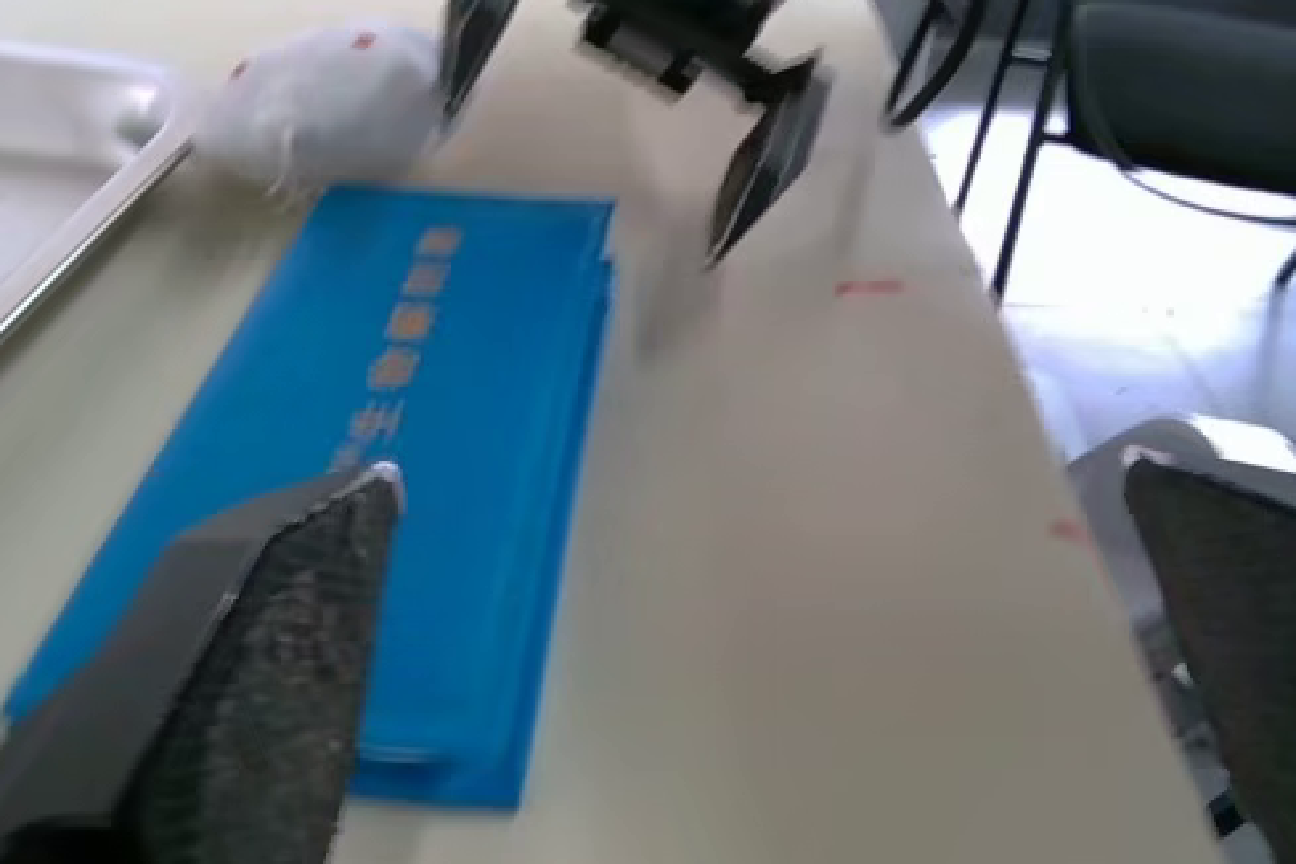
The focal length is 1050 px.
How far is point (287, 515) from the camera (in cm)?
7.9
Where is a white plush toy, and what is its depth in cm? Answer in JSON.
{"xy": [335, 107], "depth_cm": 28.8}
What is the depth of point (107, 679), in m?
0.061
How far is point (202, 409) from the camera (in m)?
0.225
